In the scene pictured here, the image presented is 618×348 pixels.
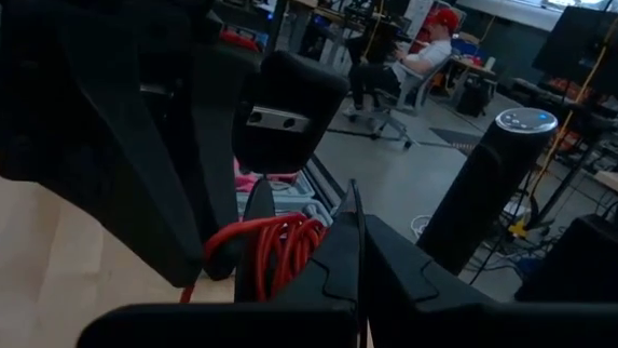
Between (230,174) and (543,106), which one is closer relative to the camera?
(230,174)

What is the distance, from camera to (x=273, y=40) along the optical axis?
3012 mm

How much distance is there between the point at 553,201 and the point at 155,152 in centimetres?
273.8

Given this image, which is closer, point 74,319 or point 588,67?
point 74,319

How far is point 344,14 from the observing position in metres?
3.977

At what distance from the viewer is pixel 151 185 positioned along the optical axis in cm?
9.5

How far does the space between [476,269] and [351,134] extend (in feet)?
5.328

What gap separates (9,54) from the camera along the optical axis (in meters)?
0.097

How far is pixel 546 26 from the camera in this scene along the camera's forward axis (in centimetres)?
430.5

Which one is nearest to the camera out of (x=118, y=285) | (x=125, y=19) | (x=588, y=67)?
(x=125, y=19)

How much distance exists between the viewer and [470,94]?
192.07 inches

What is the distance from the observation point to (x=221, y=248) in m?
0.095

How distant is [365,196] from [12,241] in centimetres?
205.3

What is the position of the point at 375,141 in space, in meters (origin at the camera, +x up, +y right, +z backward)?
(0.306, 0.627, -3.248)

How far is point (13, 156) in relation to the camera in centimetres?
11.0

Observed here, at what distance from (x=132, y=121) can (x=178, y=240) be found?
3.8 cm

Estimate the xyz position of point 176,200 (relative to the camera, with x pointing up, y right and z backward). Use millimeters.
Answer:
(-7, -35, -95)

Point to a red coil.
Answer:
[282,248]
